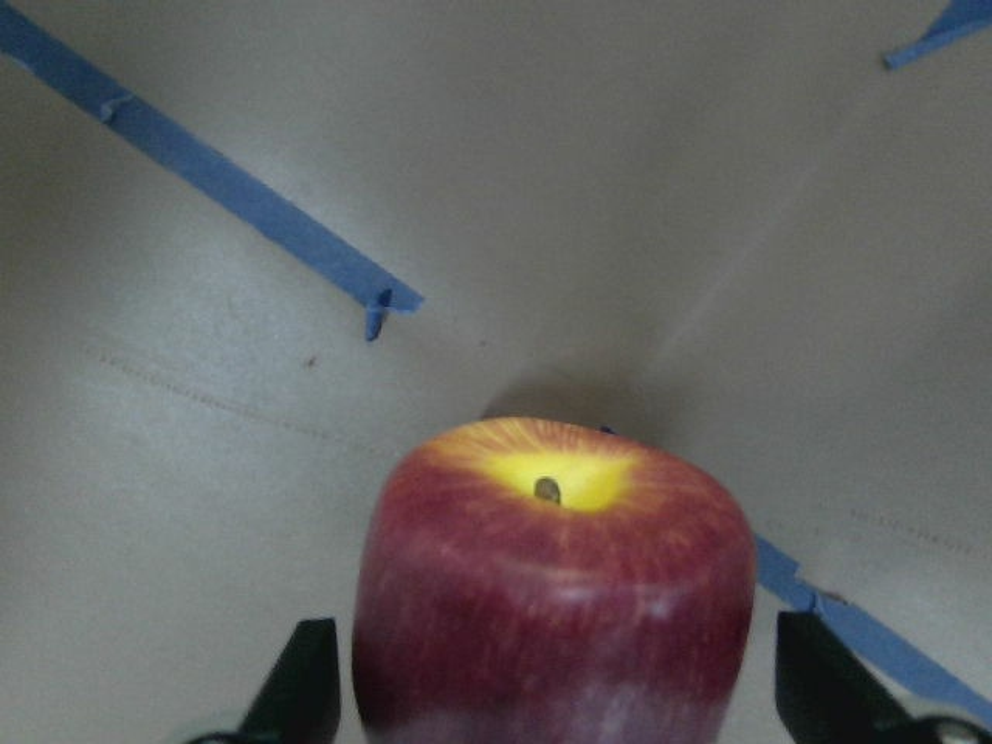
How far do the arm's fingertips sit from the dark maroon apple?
About 0.061 metres
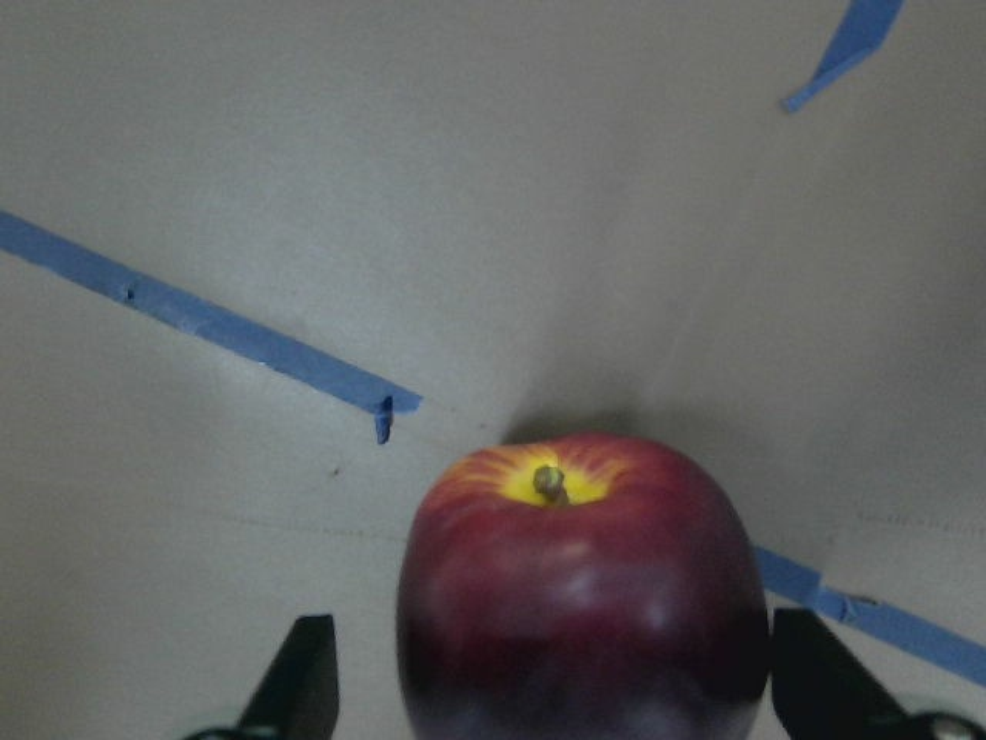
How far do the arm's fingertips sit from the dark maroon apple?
About 0.040 metres
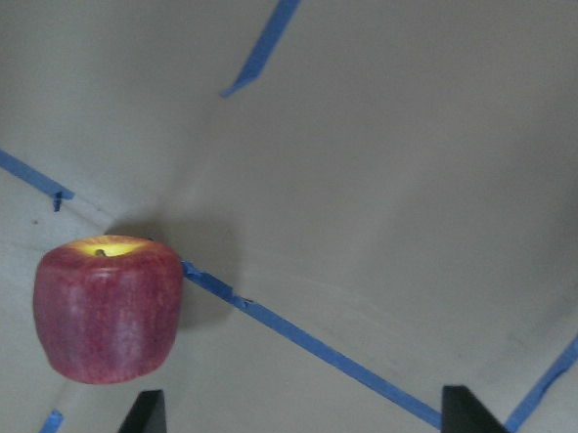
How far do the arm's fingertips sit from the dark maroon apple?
About 0.107 metres
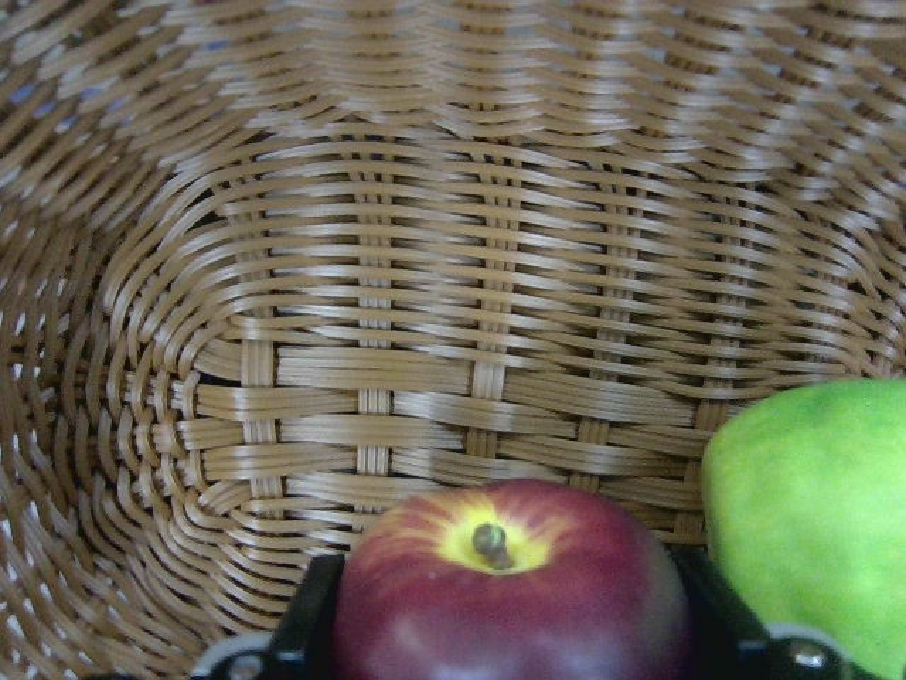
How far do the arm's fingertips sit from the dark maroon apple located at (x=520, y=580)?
About 0.034 metres
